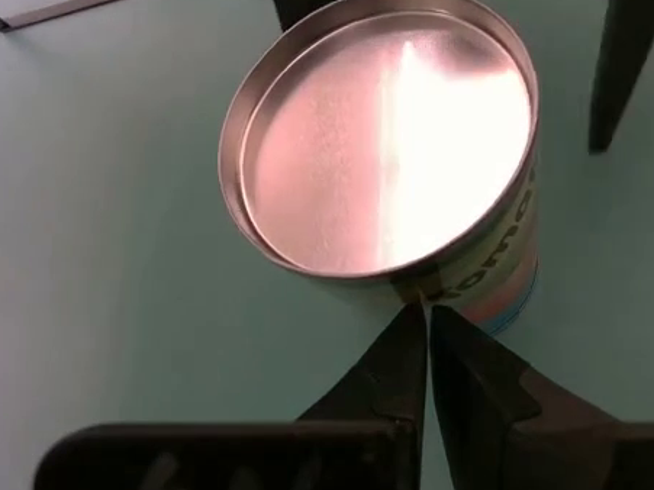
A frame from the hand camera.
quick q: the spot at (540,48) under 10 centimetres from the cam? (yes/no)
No
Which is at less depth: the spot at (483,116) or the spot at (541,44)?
The spot at (483,116)
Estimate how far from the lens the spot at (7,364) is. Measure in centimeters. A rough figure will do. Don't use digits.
Twenty-five centimetres
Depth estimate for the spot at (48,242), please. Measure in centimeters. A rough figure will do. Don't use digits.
Twenty-seven centimetres
